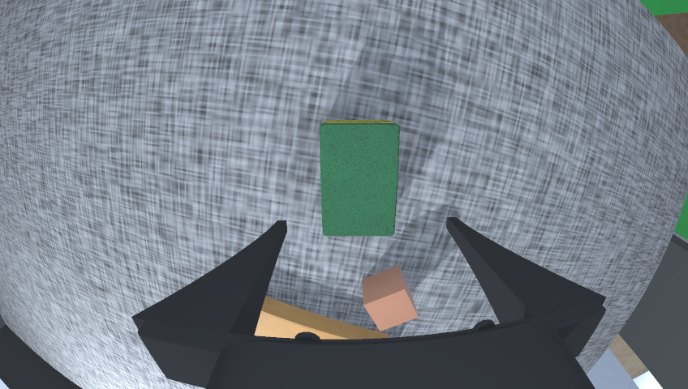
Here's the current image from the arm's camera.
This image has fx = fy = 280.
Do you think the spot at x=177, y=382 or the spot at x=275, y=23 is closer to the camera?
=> the spot at x=275, y=23
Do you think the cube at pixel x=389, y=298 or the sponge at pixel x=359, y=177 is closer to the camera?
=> the sponge
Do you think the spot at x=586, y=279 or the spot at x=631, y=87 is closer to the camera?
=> the spot at x=631, y=87
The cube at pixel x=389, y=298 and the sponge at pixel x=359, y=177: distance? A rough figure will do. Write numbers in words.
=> twelve centimetres
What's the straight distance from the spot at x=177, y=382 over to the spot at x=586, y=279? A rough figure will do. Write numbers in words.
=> sixty-nine centimetres
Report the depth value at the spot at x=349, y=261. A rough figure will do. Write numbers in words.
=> twenty-seven centimetres
